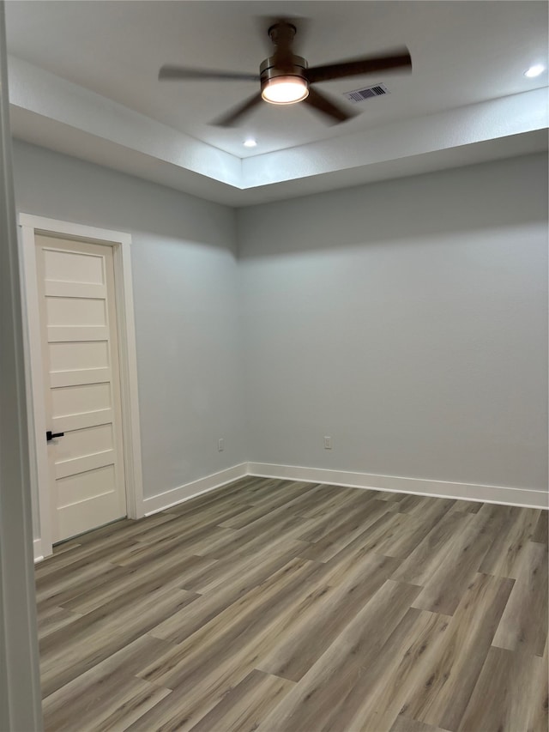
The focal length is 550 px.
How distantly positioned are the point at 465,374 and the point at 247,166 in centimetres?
267

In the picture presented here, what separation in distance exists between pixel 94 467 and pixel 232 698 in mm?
2425

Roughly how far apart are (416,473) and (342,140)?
9.62ft

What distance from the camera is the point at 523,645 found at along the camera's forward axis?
2467mm

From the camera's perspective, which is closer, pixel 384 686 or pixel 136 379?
pixel 384 686

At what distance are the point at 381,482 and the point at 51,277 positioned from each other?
3.31 meters

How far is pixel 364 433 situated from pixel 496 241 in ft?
6.67

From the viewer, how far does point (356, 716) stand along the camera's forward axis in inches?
81.4

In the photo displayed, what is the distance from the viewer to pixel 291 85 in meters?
2.88

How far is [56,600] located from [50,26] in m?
3.06

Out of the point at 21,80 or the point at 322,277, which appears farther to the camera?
the point at 322,277

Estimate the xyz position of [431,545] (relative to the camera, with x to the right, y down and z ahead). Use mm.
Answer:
(1059, 1206, 3678)

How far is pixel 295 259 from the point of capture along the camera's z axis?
5434mm

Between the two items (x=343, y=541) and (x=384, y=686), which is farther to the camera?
(x=343, y=541)

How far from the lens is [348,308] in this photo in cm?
516

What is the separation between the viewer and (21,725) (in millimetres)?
666

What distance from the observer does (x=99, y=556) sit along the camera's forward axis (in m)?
3.71

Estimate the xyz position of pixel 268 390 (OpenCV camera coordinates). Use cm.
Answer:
(-7, 26, 569)

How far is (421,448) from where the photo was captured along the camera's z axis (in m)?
4.87

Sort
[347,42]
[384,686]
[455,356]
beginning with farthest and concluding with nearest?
[455,356]
[347,42]
[384,686]

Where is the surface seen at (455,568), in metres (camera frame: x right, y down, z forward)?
(1.09, 1.22, 3.30)

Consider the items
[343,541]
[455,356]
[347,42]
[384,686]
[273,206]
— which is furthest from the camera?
[273,206]

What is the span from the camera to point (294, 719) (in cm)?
206
